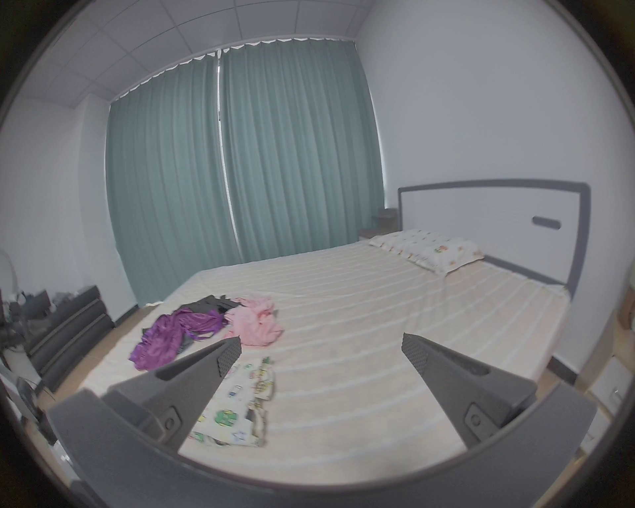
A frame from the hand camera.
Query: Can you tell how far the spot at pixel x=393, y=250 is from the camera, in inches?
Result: 44.7 in
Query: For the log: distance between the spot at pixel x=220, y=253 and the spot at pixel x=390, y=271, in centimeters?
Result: 162.0 cm
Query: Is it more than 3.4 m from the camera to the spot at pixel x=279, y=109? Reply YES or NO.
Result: NO
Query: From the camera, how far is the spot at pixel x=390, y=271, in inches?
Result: 34.7 in
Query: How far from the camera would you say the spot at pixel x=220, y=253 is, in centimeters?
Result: 166.0 cm
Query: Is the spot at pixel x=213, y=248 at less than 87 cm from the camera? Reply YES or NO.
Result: NO
